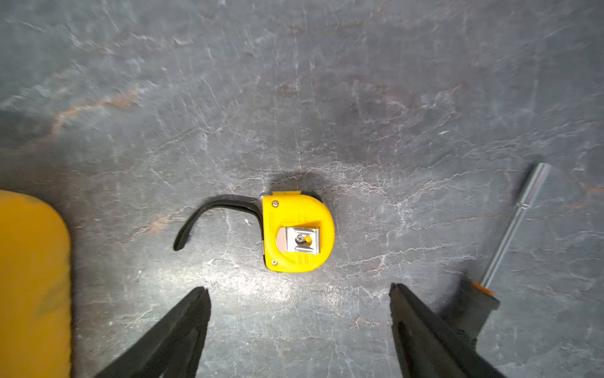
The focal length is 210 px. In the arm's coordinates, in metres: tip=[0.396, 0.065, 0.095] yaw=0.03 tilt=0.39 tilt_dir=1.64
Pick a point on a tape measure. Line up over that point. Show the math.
Tape measure: pixel (294, 218)
Going straight down, the gripper lands at: (300, 249)
Error right in the image: about -0.004 m
Error up in the image: about 0.022 m
Image right, in the arm's axes = (cos(yaw), sin(yaw)) = (cos(0.03), sin(0.03)) = (1.000, 0.030)
Image up, in the arm's axes = (-sin(yaw), cos(yaw)) = (-0.030, 1.000)
Move = error right * image right + error up * image up = -0.004 * (1.000, 0.030) + 0.022 * (-0.030, 1.000) = (-0.005, 0.022) m
Target = tip + move = (0.396, 0.065) + (-0.005, 0.022) = (0.391, 0.087) m
Length of the move = sqrt((-0.005)^2 + 0.022^2) = 0.023 m
Already lined up (within 0.02 m)? 0.023 >= 0.02, so no
